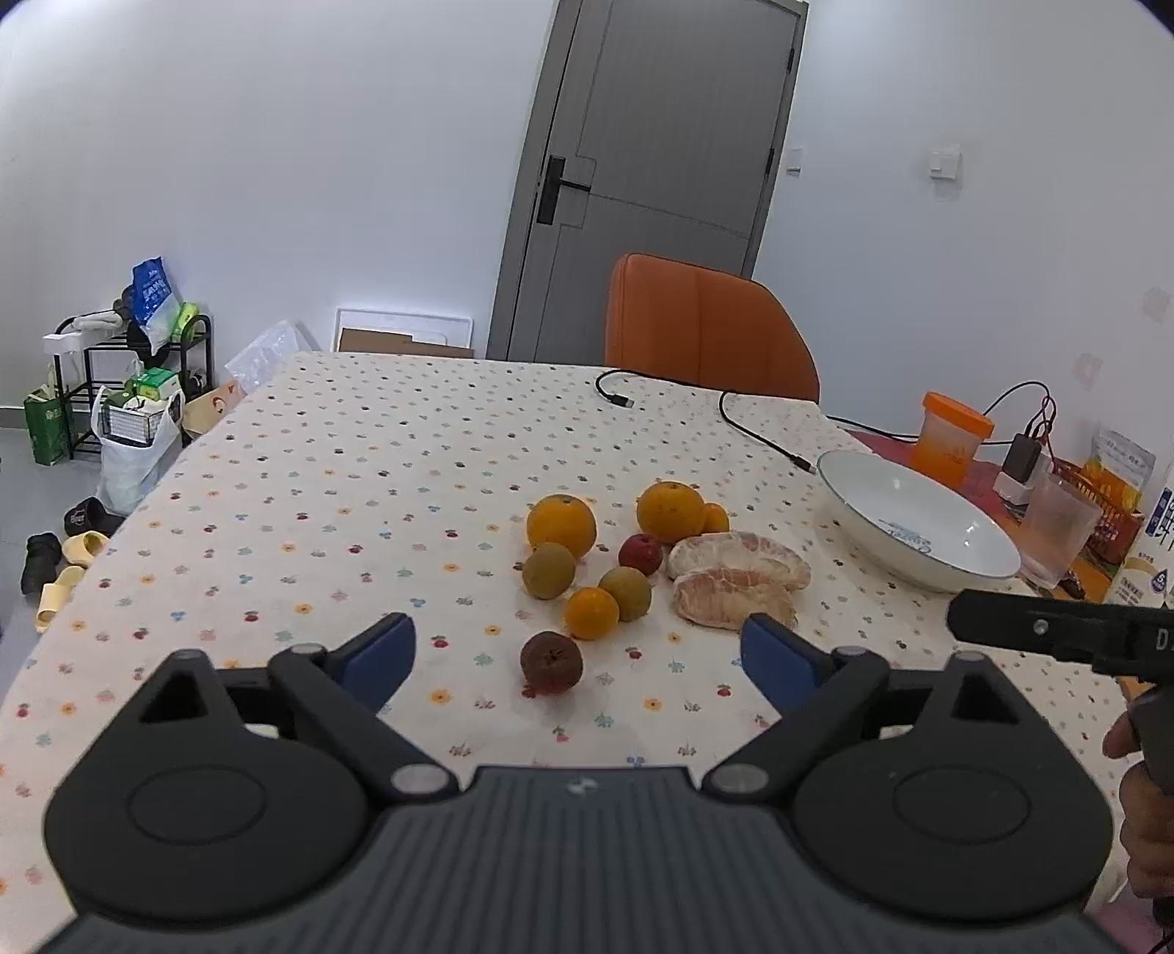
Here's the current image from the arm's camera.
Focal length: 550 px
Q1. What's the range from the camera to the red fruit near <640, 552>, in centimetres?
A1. It's roughly 31 cm from the lens.

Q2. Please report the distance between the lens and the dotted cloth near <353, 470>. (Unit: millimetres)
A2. 350 mm, roughly.

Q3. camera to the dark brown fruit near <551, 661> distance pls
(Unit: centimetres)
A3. Somewhere near 21 cm.

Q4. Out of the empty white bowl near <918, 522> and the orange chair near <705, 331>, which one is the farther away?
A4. That would be the orange chair.

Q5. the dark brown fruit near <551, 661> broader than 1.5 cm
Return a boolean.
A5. True

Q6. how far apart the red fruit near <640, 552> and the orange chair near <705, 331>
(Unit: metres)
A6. My estimate is 0.68 m.

